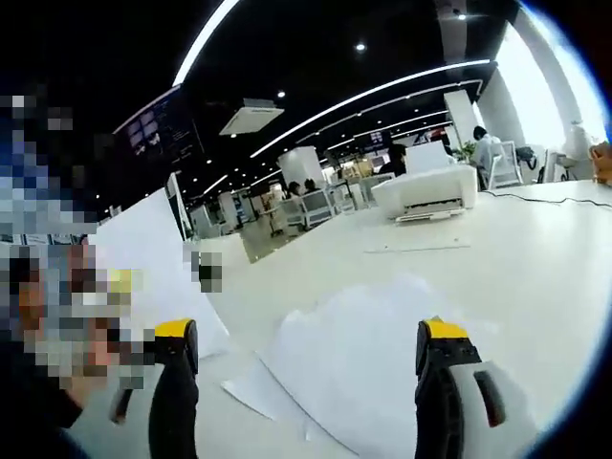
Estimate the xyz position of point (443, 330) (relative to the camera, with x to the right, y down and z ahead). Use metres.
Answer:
(0.072, 0.052, 0.079)

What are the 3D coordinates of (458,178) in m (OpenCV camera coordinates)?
(0.525, -0.187, 0.529)

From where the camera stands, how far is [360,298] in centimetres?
34.4

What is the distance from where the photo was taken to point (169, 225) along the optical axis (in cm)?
28.9

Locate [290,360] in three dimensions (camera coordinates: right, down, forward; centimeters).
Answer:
(-2.3, 18.1, 24.2)

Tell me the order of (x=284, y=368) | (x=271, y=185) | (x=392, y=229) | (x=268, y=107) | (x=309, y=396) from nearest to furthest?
(x=309, y=396), (x=284, y=368), (x=392, y=229), (x=268, y=107), (x=271, y=185)

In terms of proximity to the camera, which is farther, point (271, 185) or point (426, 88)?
point (271, 185)

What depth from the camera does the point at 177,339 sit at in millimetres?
70

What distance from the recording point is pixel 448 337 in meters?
0.073

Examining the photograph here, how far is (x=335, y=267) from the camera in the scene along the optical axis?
0.517 meters

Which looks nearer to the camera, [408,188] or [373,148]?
[408,188]

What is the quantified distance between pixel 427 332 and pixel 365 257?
1.437 ft

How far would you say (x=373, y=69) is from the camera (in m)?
2.586

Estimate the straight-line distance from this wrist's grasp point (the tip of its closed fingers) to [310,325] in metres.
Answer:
0.211

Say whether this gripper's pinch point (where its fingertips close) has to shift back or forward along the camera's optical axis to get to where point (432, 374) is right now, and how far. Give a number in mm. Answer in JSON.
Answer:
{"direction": "back", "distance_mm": 72}

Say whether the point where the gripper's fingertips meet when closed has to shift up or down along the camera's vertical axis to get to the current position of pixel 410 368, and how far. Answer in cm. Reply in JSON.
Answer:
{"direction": "down", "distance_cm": 9.7}

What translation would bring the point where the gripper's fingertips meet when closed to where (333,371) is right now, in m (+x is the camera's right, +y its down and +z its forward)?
(0.022, 0.116, 0.076)

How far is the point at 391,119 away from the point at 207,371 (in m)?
6.444

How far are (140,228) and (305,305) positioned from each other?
0.346m

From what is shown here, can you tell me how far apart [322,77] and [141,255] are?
146.27 inches

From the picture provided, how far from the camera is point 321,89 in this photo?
10.244 ft

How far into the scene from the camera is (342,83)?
9.926 ft

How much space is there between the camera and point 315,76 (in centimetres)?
266.3

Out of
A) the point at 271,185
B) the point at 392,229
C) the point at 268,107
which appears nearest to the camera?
the point at 392,229

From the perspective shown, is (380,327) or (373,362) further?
(380,327)

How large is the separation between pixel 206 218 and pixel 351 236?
350.0 cm

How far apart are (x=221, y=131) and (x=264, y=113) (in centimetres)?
87.2
